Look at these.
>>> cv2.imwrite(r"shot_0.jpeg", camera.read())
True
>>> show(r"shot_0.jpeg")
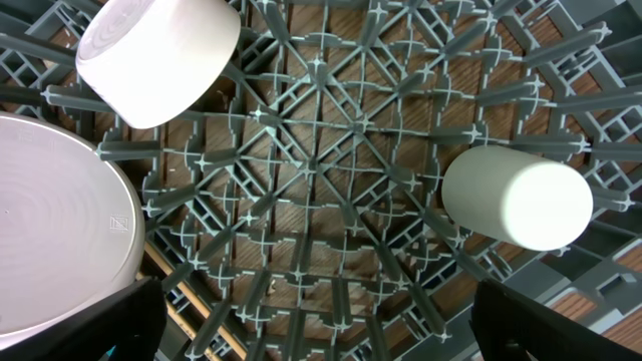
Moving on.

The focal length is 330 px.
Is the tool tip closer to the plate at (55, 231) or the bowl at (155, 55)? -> The bowl
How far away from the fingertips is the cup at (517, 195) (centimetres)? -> 17.1 centimetres
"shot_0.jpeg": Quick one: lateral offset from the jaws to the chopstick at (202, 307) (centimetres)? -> 11.1 centimetres left
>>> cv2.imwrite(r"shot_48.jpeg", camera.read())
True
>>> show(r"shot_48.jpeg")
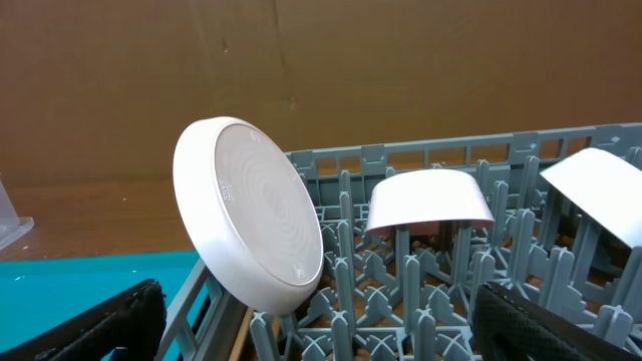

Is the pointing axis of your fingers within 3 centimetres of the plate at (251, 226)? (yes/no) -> No
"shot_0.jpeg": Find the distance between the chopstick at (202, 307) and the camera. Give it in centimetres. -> 30.8 centimetres
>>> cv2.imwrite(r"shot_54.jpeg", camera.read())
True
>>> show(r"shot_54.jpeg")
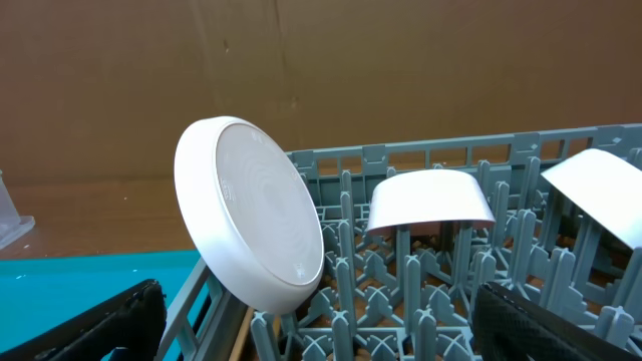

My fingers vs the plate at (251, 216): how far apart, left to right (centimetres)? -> 5.1 centimetres left
